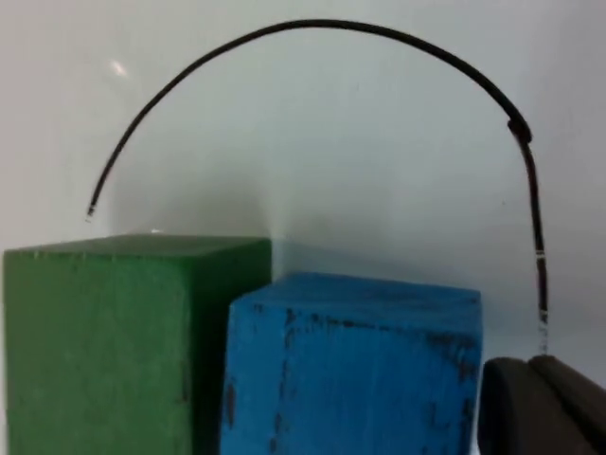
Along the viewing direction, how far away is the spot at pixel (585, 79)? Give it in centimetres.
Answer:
13.9
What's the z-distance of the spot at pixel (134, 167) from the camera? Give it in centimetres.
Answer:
17.6
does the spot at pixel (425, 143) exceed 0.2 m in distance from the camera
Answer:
no
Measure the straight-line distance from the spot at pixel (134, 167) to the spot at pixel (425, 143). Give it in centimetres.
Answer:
8.7
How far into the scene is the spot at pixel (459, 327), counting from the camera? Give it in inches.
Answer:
4.0
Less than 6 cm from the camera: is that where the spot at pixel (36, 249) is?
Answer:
no
